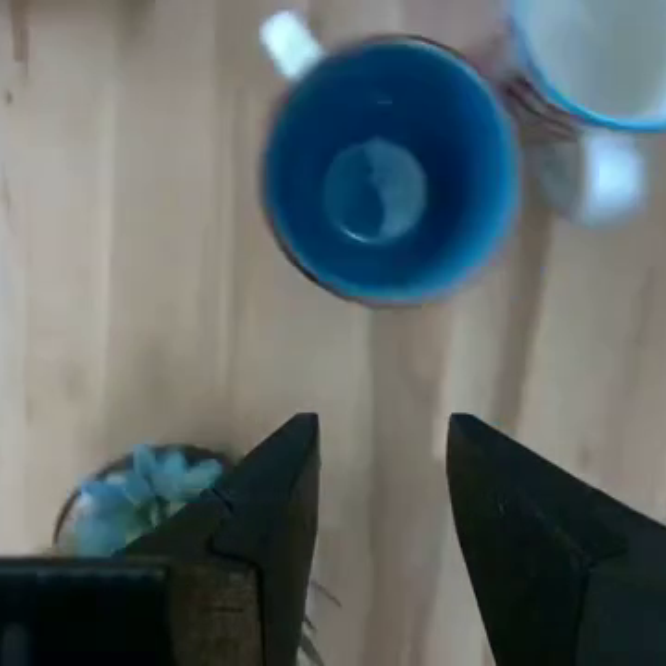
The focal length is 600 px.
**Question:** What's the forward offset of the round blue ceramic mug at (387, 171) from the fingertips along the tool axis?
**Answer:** About 20.5 cm.

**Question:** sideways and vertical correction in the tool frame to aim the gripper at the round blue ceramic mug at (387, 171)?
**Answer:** 1.4 cm right / 3.3 cm up.

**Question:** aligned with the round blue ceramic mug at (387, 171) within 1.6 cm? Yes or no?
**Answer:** No.

